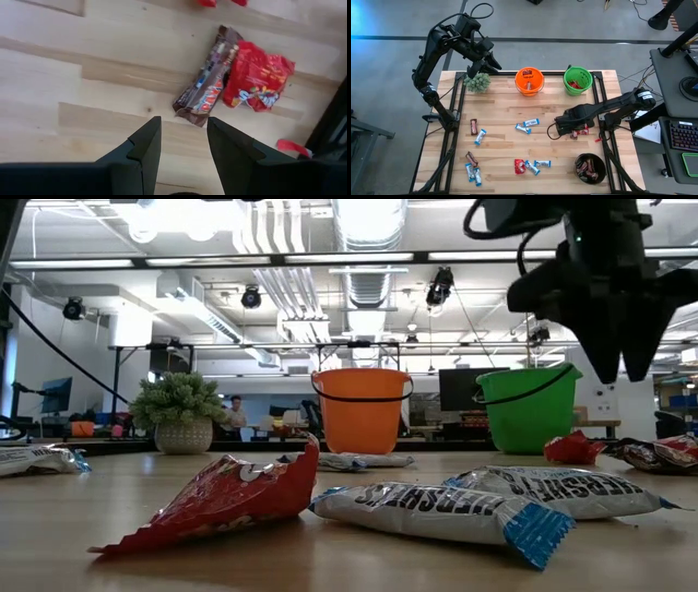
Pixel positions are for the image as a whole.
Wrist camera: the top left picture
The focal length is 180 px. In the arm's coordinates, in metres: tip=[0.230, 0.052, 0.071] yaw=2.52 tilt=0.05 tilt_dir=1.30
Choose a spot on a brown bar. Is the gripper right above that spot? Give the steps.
Brown bar: pixel (208, 81)
Going straight down, the gripper lands at: (181, 82)
Gap right in the picture ≈ 0.024 m
Gap up in the picture ≈ 0.008 m
Picture right, in the arm's axes = (cos(yaw), sin(yaw)) = (cos(2.52), sin(2.52)) = (-0.813, 0.582)
Picture up, in the arm's axes = (-sin(yaw), cos(yaw)) = (-0.582, -0.813)
Move = gap right * picture right + gap up * picture up = 0.024 * (-0.813, 0.582) + 0.008 * (-0.582, -0.813) = (-0.024, 0.007) m
Goal = tip + move = (0.230, 0.052) + (-0.024, 0.007) = (0.206, 0.059) m
Distance to move = sqrt((-0.024)^2 + 0.007^2) = 0.025 m
Lined up (within 0.02 m)? 0.025 >= 0.02, so no
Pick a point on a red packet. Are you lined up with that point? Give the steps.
Red packet: pixel (257, 78)
Going straight down, the gripper lands at: (181, 82)
Gap right in the picture ≈ 0.068 m
Gap up in the picture ≈ 0.012 m
Picture right, in the arm's axes = (cos(yaw), sin(yaw)) = (cos(2.52), sin(2.52)) = (-0.813, 0.582)
Picture up, in the arm's axes = (-sin(yaw), cos(yaw)) = (-0.582, -0.813)
Move = gap right * picture right + gap up * picture up = 0.068 * (-0.813, 0.582) + 0.012 * (-0.582, -0.813) = (-0.062, 0.030) m
Goal = tip + move = (0.230, 0.052) + (-0.062, 0.030) = (0.168, 0.082) m
Distance to move = sqrt((-0.062)^2 + 0.030^2) = 0.069 m
Lined up (within 0.02 m)? 0.069 >= 0.02, so no
